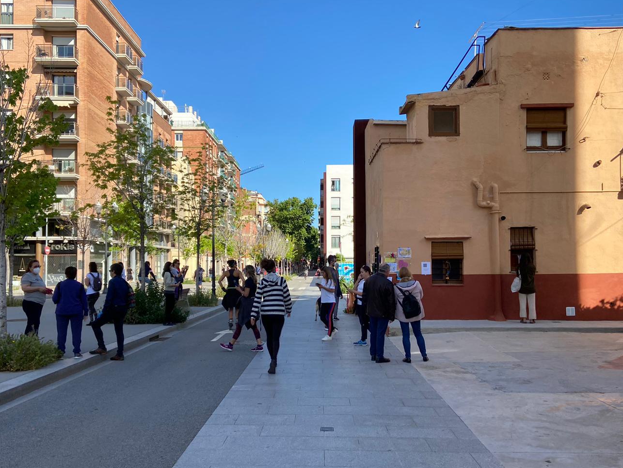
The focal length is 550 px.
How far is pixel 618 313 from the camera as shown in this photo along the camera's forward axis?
1526cm

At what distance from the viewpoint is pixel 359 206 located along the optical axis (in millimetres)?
23089

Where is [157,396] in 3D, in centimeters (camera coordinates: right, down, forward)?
(-208, 219, 728)

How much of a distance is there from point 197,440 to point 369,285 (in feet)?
18.0

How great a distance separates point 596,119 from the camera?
612 inches

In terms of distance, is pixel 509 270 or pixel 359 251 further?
pixel 359 251

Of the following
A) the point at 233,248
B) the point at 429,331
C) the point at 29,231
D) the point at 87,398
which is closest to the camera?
the point at 87,398

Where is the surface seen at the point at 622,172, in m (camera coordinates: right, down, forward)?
(8.49, -1.68, 15.40)

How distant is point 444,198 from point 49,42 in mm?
36916

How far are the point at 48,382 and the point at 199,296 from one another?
51.1ft

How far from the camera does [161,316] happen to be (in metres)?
15.6

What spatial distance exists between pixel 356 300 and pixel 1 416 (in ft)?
29.3

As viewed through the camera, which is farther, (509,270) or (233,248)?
(233,248)

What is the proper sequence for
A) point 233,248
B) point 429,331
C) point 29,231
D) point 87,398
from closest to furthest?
point 87,398, point 429,331, point 29,231, point 233,248

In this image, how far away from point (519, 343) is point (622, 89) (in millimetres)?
8274

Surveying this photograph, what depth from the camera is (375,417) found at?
630 cm

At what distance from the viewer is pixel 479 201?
50.5 ft

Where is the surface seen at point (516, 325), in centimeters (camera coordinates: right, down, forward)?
(522, 235, 1414)

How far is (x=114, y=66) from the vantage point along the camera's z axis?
46.8 meters

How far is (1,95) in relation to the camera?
31.2 ft

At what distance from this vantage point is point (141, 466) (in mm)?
4639

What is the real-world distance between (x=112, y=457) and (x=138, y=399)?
231 cm

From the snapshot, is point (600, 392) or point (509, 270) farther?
point (509, 270)
